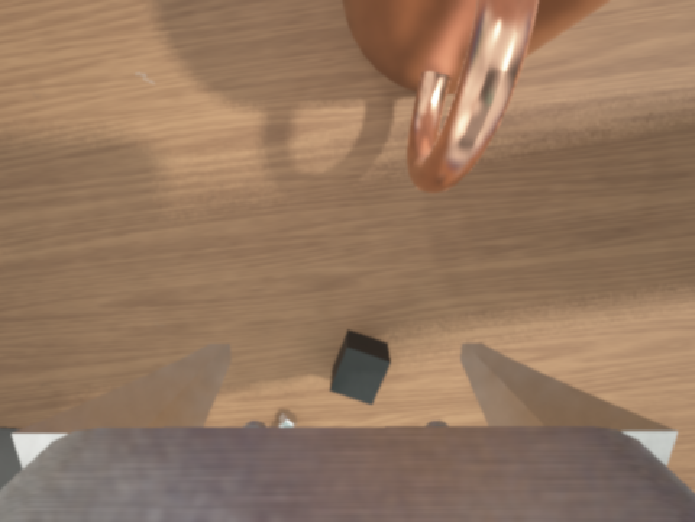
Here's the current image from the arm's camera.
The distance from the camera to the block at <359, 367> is 14.9 cm.
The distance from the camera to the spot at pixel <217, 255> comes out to 15.6 cm.
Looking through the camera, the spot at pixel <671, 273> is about 15.4 cm away.
